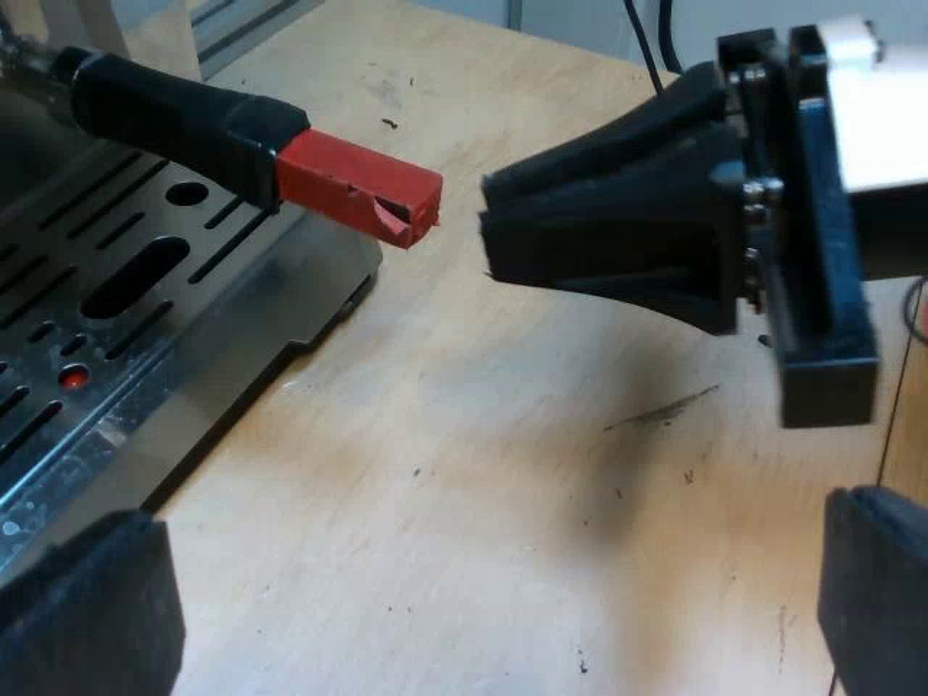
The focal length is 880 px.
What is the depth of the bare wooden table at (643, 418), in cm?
39.5
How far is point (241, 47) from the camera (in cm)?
61.1
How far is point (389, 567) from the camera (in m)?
0.34
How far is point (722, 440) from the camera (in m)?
0.39
